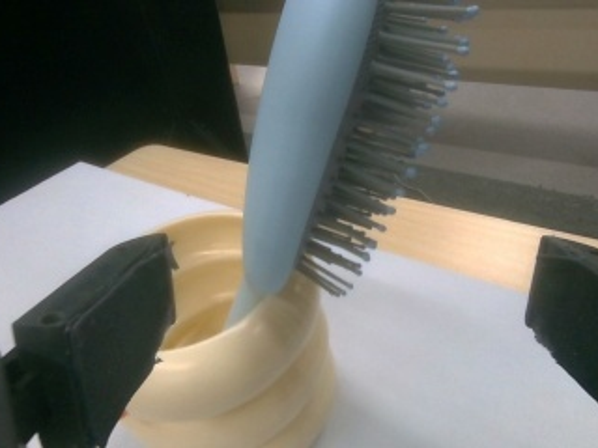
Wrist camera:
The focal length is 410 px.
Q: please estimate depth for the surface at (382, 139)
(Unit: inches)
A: around 3.9 inches
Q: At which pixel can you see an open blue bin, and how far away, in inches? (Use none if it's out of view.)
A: none
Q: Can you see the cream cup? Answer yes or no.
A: yes
